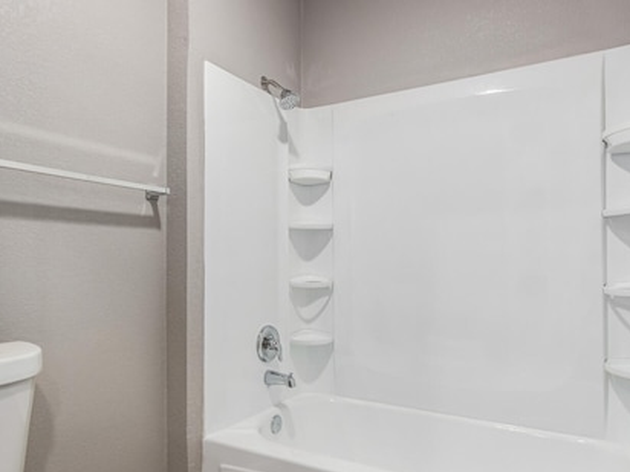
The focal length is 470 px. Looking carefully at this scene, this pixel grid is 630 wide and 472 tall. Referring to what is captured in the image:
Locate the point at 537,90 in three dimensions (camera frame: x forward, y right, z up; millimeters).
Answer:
(1955, 885, 578)

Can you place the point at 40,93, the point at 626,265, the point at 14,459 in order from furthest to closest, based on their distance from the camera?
1. the point at 626,265
2. the point at 40,93
3. the point at 14,459

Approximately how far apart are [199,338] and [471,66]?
163 centimetres

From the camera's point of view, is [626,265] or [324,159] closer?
[626,265]

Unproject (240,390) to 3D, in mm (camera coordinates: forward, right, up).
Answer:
(1964, -317, -655)

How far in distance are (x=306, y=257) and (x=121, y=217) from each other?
102 centimetres

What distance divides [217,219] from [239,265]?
231mm

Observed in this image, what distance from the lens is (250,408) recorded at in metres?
2.00

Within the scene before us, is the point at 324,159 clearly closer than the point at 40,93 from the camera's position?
No

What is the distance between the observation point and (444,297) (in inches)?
82.2

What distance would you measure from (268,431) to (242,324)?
465mm

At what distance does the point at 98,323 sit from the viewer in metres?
1.52

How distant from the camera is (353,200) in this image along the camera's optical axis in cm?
231

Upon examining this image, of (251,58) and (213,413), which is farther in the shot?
(251,58)

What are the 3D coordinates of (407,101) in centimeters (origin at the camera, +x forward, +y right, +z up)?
(221, 42, 61)

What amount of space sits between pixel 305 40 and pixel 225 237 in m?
1.26

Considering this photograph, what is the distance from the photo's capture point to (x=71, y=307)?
1.44 metres

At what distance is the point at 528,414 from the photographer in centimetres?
191

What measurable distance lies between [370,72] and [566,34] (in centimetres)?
83

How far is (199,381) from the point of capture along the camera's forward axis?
69.9 inches

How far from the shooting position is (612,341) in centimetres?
180

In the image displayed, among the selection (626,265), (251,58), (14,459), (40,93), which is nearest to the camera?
(14,459)

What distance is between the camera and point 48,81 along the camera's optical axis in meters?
1.40
